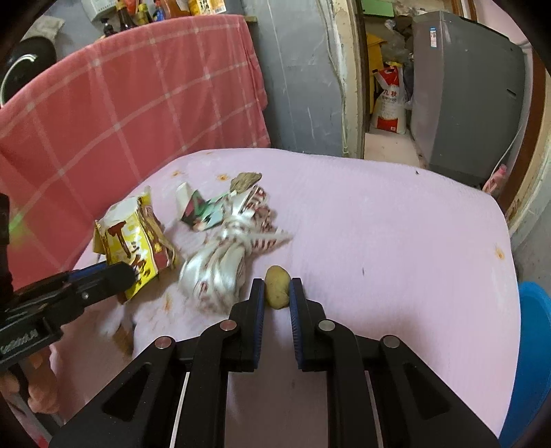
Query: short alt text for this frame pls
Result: Black grippers over a cluttered pale tabletop
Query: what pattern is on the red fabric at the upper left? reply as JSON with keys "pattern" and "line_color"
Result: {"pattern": "grid of thin lines", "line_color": "white"}
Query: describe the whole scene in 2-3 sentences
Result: Black gripper fingers reach over a pale, pinkish-white tabletop, with another black gripper coming in from the left next to a crumpled yellow wrapper. A twisted whitish bundle and a few small scraps lie on the left half of the table, while the right half is mostly clear. Behind it are a red cloth-covered surface, a grey wall and a big dark grey boxy object.
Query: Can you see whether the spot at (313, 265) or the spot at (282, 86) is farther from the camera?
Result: the spot at (282, 86)
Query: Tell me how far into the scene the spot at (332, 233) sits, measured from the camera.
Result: roughly 5.6 inches
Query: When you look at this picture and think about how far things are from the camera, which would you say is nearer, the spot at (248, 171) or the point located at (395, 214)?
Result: the point located at (395, 214)
